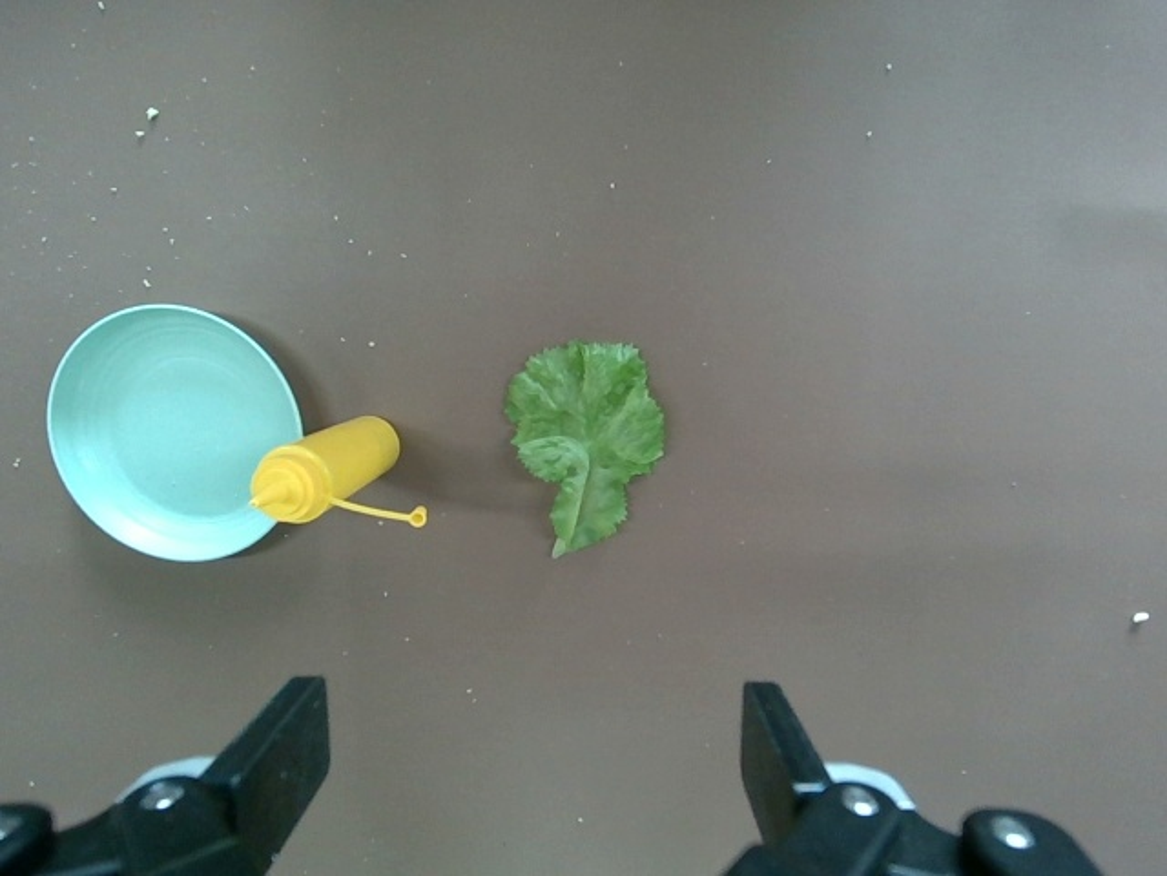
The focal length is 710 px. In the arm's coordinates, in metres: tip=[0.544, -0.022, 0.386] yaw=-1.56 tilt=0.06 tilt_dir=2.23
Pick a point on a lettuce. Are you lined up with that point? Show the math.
Lettuce: pixel (586, 415)
Spot straight below the gripper: (592, 444)
Gap right in the picture ≈ -0.004 m
Gap up in the picture ≈ 0.023 m
Picture right, in the arm's axes = (cos(yaw), sin(yaw)) = (cos(-1.56), sin(-1.56)) = (0.011, -1.000)
Picture up, in the arm's axes = (-sin(yaw), cos(yaw)) = (1.000, 0.011)
Move = gap right · picture right + gap up · picture up = -0.004 · (0.011, -1.000) + 0.023 · (1.000, 0.011) = (0.023, 0.004) m
Goal = tip + move = (0.544, -0.022) + (0.023, 0.004) = (0.567, -0.018) m
Length of the move = √(0.023² + 0.004²) = 0.023 m
Lined up (within 0.02 m)? 0.023 ≥ 0.02, so no
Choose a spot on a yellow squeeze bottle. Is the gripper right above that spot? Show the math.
Yellow squeeze bottle: pixel (310, 475)
Spot straight below the gripper: (592, 444)
Gap right in the picture ≈ -0.159 m
Gap up in the picture ≈ 0.005 m (measured parallel to the ground, though from here the point appears below the landing spot)
Picture right, in the arm's axes = (cos(yaw), sin(yaw)) = (cos(-1.56), sin(-1.56)) = (0.011, -1.000)
Picture up, in the arm's axes = (-sin(yaw), cos(yaw)) = (1.000, 0.011)
Move = gap right · picture right + gap up · picture up = -0.159 · (0.011, -1.000) + 0.005 · (1.000, 0.011) = (0.003, 0.159) m
Goal = tip + move = (0.544, -0.022) + (0.003, 0.159) = (0.547, 0.137) m
Length of the move = √(0.003² + 0.159²) = 0.159 m
Lined up (within 0.02 m)? 0.159 ≥ 0.02, so no
